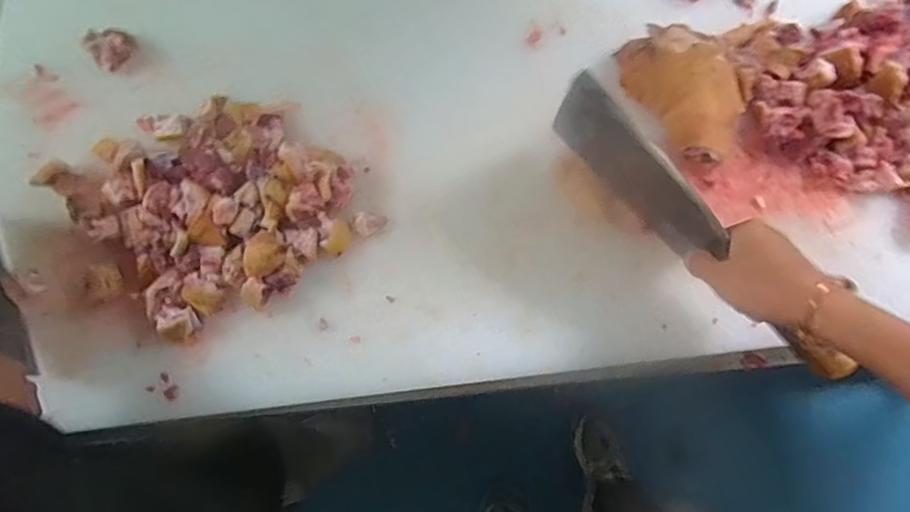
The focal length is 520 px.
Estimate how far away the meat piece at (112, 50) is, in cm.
60.5
